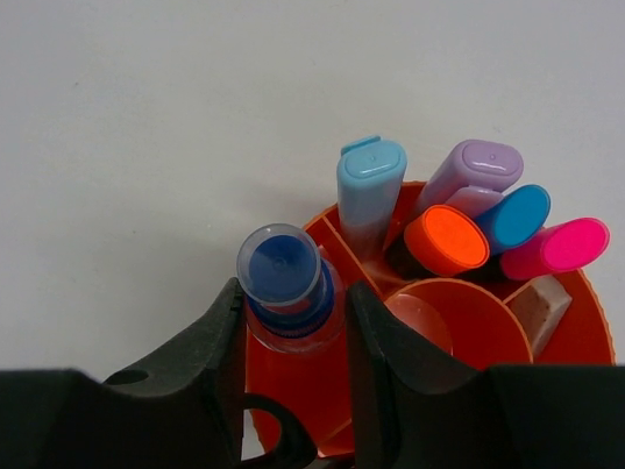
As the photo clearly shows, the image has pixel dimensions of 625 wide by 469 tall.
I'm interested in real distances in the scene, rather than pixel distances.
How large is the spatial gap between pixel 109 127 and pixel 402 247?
0.736ft

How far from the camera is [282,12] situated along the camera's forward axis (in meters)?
0.32

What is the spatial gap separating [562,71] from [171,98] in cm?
26.4

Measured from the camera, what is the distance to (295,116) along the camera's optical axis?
301 mm

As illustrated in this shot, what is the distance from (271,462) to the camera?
0.17 metres

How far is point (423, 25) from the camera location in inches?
12.28

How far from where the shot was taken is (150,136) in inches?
11.79

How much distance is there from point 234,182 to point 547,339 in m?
0.20

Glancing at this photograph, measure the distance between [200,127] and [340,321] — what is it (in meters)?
0.21

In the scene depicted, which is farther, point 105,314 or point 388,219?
point 105,314

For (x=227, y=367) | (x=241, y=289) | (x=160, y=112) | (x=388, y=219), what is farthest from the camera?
(x=160, y=112)

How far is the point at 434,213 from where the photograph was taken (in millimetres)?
154

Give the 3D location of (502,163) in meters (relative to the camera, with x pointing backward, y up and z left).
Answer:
(-0.143, 0.022, -0.059)

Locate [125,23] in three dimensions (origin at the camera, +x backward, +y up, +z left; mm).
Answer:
(-314, 149, 132)

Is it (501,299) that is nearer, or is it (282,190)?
(501,299)

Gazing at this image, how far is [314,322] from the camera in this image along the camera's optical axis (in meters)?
0.12

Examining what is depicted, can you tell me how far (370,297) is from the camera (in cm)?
12.7

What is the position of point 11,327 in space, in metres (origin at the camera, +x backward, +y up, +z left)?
(-0.279, -0.058, 0.187)

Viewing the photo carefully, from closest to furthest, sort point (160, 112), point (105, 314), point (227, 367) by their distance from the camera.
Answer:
point (227, 367)
point (105, 314)
point (160, 112)

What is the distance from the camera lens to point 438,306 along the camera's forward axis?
7.43 inches

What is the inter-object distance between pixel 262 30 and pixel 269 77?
0.04 metres

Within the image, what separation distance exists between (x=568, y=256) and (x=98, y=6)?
336 millimetres

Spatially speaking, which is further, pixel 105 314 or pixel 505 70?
pixel 505 70
